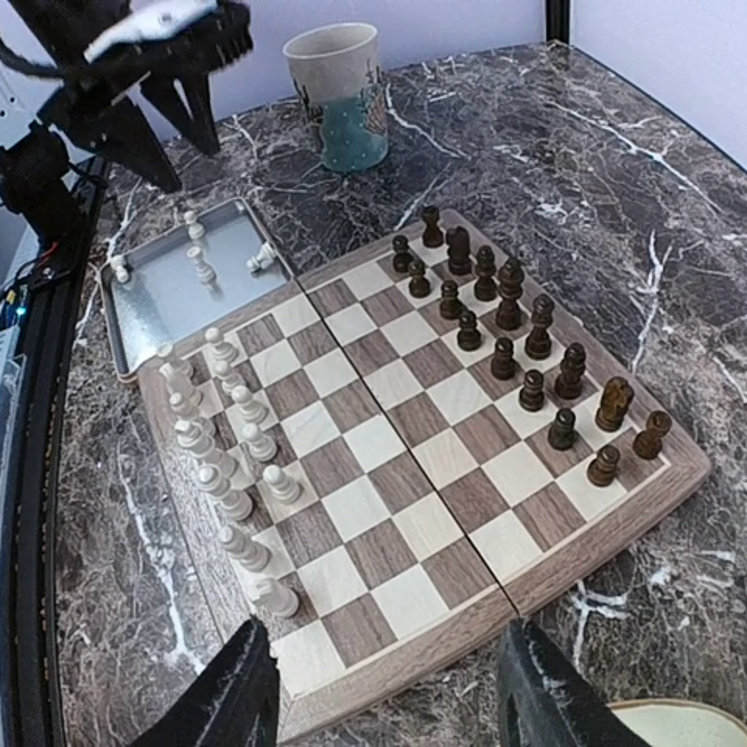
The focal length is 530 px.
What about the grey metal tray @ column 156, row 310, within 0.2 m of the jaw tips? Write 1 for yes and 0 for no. 0
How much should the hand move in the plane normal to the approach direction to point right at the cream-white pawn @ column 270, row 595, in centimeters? Shift 6.0 cm to the left and 12.4 cm down.
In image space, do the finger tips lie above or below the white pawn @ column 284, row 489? The finger tips appear below the white pawn @ column 284, row 489 in the picture.
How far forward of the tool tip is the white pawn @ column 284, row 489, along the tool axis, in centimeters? 17.1 cm from the fingertips.
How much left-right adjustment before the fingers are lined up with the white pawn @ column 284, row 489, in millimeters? My estimate is 58 mm to the left.
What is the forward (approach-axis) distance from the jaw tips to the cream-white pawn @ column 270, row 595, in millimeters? 118 mm in the pointing direction.
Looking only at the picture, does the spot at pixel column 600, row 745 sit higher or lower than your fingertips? The spot at pixel column 600, row 745 is lower in the picture.
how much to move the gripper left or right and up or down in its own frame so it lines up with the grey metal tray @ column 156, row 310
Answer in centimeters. In the tool frame, pointing the fingers straight at the grey metal tray @ column 156, row 310 calls for a shift of 20.8 cm to the left and 5.4 cm down.
